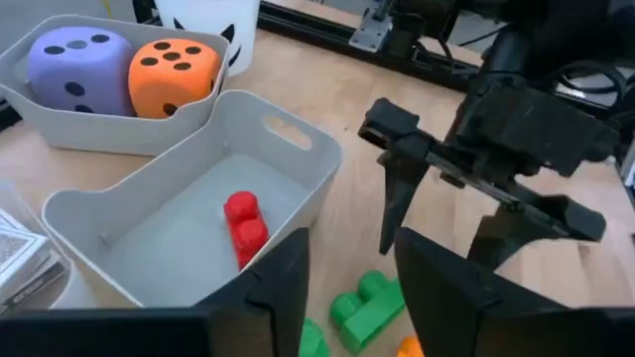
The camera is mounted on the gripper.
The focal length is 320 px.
| distance point x=183, y=166 to point x=583, y=118 (cm) | 30.3 |
| lens-to-point x=566, y=314 distance (cm) | 4.0 |
| point x=183, y=166 distance to camera (cm) | 30.6 |
